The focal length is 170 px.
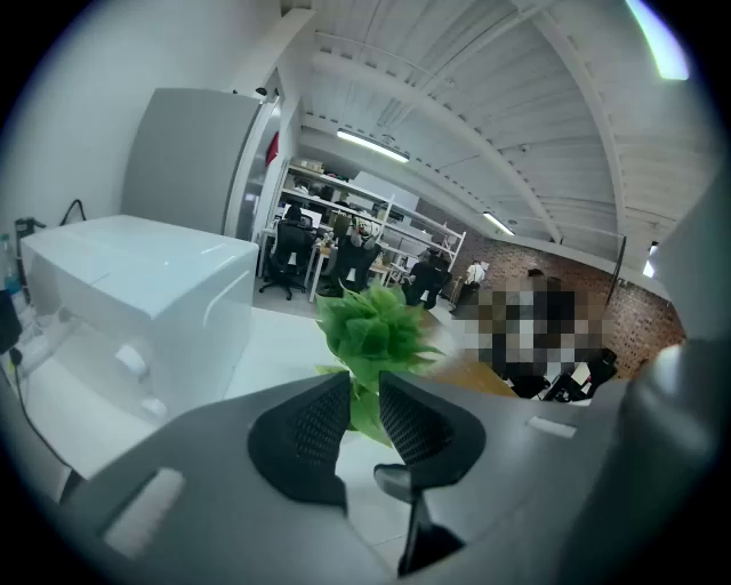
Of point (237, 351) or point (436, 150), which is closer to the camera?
point (237, 351)

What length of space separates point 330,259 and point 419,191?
9.344 ft

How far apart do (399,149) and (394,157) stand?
795mm

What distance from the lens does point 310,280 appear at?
112.15 inches

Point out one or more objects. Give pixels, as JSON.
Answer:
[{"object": "leaves", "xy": [371, 325]}]

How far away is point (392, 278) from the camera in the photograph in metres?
3.340

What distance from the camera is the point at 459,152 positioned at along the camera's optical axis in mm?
2137

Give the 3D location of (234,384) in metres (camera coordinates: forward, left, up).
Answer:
(0.277, 0.268, -0.192)

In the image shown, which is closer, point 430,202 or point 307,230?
point 307,230

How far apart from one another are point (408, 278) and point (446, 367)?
7.399 feet

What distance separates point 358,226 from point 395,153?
1559mm

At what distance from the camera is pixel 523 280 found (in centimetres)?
354.1

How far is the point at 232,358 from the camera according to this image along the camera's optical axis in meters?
0.282

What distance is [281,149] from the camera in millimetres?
1815

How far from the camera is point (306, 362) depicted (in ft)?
1.365

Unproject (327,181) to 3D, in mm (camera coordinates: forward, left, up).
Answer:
(2716, 682, 1940)

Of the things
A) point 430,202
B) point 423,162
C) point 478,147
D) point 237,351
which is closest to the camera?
point 237,351

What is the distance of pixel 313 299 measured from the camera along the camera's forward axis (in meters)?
2.337
